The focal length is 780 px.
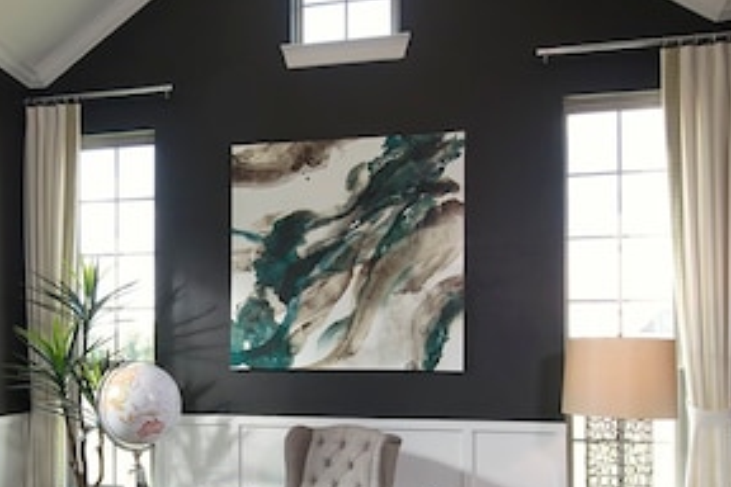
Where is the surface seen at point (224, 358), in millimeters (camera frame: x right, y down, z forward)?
(-805, 657, 4331)

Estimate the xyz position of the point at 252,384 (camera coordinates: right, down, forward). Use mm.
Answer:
(-639, 795, 4299)

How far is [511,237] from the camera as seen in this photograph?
435 centimetres

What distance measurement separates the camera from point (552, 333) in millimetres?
4253

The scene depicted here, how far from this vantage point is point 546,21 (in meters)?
4.51

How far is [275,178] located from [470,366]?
1485 mm

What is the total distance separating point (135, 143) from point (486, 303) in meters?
2.24

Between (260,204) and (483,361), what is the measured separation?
149 cm

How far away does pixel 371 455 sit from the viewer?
12.4 feet

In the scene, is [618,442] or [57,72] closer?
[618,442]

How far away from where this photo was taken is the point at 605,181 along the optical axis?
4430mm

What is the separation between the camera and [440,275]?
4303mm

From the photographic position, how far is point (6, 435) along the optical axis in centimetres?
404

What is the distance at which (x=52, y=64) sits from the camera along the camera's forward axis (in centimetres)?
457

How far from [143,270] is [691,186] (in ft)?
9.46

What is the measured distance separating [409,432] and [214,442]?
1.08 meters

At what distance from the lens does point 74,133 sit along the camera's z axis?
4.45 meters

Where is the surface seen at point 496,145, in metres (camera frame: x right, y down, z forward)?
(0.65, -0.49, 4.43)

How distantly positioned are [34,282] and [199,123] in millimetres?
1356
